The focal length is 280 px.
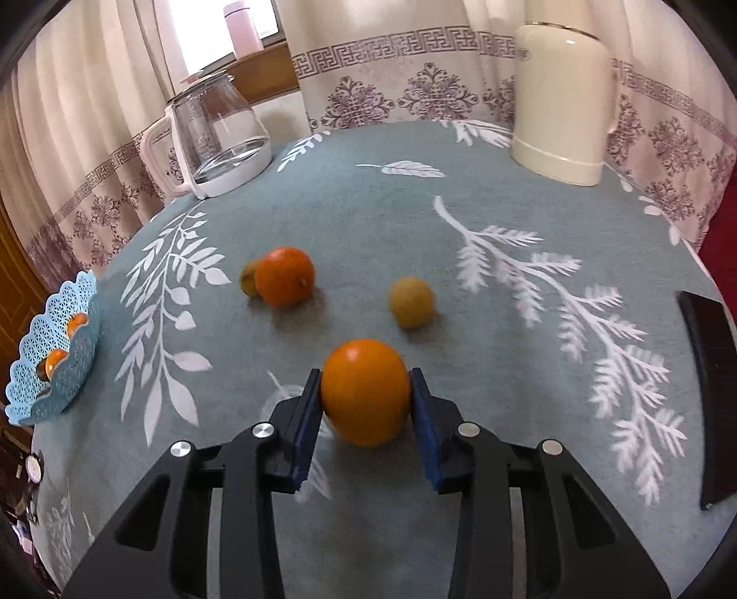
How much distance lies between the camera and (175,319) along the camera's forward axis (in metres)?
0.203

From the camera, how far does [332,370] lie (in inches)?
4.11

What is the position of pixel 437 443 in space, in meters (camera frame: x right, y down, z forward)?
(0.020, 0.039, 0.070)

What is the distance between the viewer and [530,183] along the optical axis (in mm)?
235

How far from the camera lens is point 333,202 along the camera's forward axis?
260 mm

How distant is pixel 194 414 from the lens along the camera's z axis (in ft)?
0.467

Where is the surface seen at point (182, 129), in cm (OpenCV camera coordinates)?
(-27.2, -25.8, 29.5)

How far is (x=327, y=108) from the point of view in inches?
16.63

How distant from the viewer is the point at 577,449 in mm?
92

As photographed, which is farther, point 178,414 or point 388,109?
point 388,109

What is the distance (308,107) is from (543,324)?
0.516m

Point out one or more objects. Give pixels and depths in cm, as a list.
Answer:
- small yellow-green fruit [248, 278]: 18.6 cm

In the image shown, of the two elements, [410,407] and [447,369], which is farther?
[447,369]

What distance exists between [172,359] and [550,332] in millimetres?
253

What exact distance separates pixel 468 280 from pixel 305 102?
18.58 inches

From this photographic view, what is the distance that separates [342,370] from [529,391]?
0.091 meters

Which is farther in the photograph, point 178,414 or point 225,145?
point 225,145

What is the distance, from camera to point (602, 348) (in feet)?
0.389
